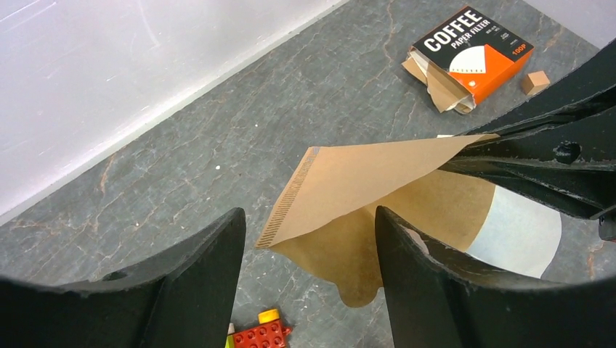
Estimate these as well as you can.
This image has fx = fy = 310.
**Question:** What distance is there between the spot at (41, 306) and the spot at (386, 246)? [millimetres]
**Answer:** 103mm

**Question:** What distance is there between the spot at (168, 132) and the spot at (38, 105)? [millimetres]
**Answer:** 181mm

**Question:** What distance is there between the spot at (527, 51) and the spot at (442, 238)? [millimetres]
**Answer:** 457mm

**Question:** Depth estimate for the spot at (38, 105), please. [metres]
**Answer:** 0.458m

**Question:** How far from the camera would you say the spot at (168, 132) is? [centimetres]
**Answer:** 56.6cm

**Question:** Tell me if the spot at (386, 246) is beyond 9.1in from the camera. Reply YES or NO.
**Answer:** NO

